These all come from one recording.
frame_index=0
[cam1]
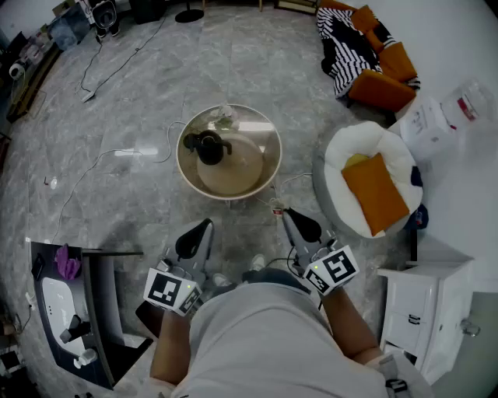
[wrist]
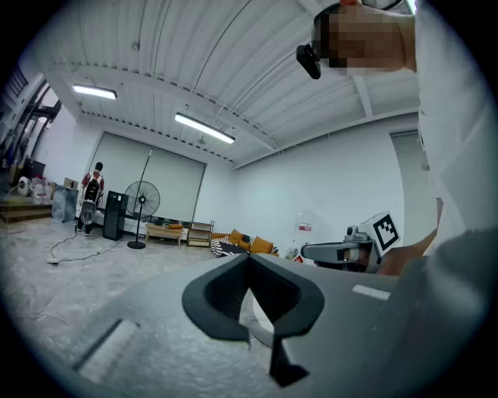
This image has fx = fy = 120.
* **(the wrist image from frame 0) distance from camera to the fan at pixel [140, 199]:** 2.1 meters
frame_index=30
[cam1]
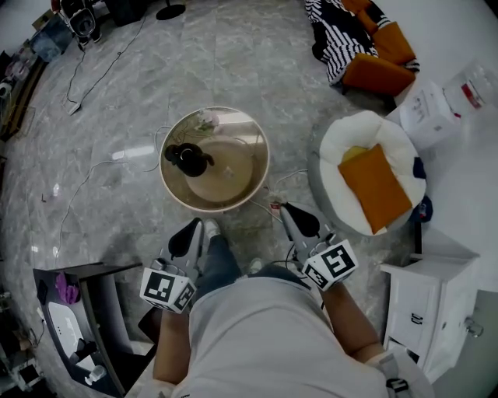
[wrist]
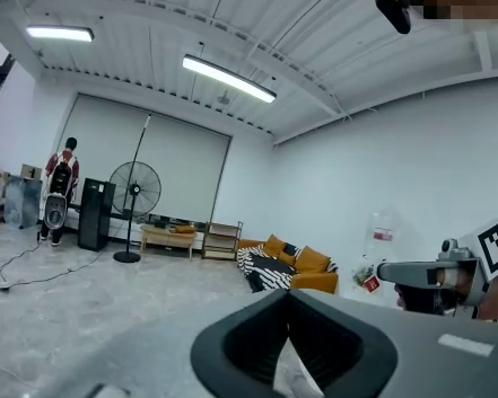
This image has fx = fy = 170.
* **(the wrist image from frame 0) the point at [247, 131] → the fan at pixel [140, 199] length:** 2.7 meters
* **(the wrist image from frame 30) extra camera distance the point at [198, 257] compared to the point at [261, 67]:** 1.5 meters
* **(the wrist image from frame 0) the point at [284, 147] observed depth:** 2.4 meters
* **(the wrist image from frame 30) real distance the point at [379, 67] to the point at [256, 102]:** 2.1 meters
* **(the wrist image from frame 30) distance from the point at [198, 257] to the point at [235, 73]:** 3.1 meters
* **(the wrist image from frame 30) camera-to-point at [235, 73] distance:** 1.8 meters
